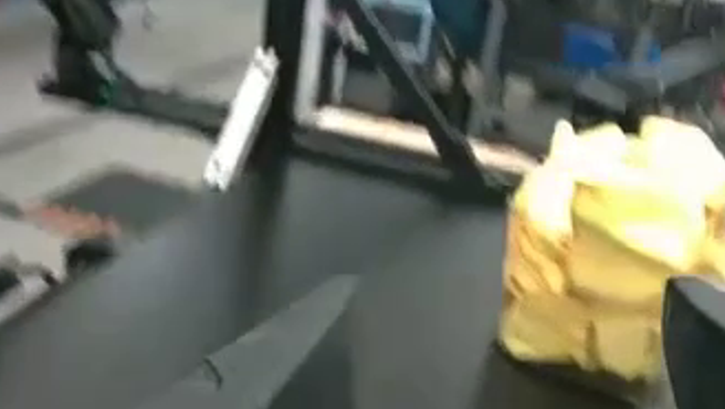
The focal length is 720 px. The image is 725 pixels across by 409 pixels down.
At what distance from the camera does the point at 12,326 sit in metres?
0.460

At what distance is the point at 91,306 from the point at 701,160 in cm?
41.0

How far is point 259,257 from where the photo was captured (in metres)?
0.575

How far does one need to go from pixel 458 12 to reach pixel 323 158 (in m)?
2.068

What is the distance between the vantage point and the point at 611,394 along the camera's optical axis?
0.464 meters

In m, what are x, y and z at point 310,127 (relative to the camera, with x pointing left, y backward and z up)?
(0.056, -0.825, 0.088)

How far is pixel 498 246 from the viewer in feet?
2.125

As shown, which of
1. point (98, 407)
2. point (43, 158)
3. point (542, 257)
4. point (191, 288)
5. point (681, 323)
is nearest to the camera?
point (681, 323)

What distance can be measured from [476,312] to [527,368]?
0.225ft

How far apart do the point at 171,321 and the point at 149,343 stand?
27 millimetres

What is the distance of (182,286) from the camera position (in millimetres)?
525

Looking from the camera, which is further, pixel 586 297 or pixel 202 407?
pixel 586 297

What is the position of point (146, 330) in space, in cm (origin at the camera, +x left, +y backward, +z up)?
(13.3, -47.1, -7.8)

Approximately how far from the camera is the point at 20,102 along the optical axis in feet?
10.347

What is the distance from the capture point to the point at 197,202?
64.7 cm

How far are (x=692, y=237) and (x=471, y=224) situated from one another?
282 mm

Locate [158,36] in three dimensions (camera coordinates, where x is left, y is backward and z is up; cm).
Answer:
(96.7, -356.2, 80.8)

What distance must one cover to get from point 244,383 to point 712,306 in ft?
0.197

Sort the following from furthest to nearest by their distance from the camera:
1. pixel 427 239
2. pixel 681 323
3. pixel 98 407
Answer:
pixel 427 239 > pixel 98 407 > pixel 681 323

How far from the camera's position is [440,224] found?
0.677m

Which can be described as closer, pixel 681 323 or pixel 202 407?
pixel 202 407

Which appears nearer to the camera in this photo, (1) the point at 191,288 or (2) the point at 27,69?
(1) the point at 191,288

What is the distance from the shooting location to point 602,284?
0.431 m
